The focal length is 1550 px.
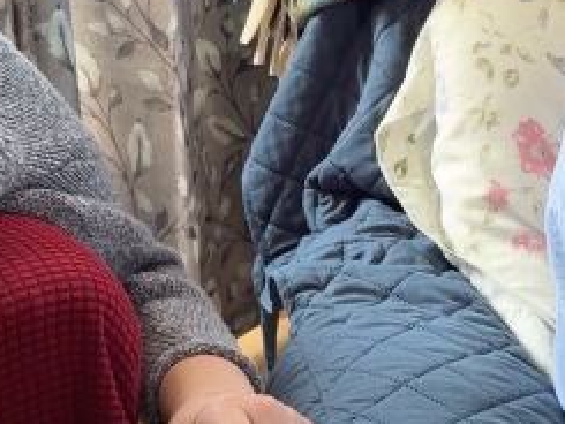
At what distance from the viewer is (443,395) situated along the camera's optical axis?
53.5 inches

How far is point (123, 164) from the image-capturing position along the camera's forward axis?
2.26 m

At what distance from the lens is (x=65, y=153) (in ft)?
4.79

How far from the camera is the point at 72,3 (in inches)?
84.9

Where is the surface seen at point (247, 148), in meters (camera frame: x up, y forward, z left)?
(0.10, 2.34, 0.05)

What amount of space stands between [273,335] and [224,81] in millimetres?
564

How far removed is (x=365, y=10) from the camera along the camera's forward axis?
1.81 metres

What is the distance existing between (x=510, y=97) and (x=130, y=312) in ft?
1.63

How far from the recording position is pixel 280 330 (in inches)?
81.4

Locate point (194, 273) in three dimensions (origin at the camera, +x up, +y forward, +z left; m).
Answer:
(-0.09, 2.32, 0.13)

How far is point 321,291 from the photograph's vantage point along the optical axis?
1657 millimetres

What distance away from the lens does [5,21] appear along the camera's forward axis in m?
2.08

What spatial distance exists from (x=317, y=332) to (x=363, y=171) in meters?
0.29

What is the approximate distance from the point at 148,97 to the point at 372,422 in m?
1.00

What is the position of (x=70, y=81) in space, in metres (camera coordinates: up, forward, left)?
(0.18, 2.14, 0.29)

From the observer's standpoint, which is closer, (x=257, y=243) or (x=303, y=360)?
(x=303, y=360)

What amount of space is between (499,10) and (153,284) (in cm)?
51

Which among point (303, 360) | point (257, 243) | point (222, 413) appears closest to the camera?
point (222, 413)

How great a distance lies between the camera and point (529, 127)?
1611 mm

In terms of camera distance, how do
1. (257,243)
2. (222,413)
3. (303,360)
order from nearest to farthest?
(222,413) < (303,360) < (257,243)

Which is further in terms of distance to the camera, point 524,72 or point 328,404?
point 524,72

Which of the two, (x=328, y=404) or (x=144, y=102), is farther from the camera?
(x=144, y=102)

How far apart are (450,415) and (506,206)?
0.33 metres
